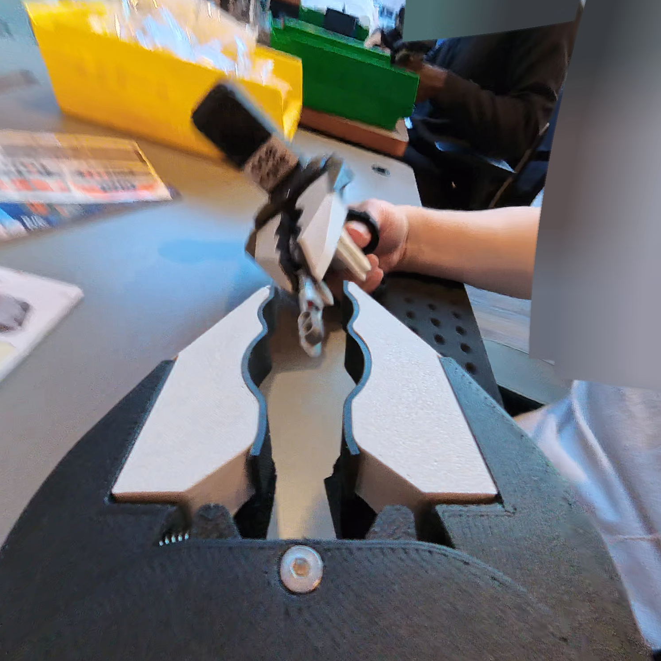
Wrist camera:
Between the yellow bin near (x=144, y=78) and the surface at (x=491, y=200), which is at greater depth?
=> the surface at (x=491, y=200)
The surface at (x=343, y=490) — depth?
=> approximately 21cm
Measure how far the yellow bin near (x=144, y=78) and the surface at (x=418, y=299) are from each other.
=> approximately 40cm
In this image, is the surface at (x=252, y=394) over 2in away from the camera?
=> yes
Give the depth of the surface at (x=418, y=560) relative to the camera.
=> approximately 5cm
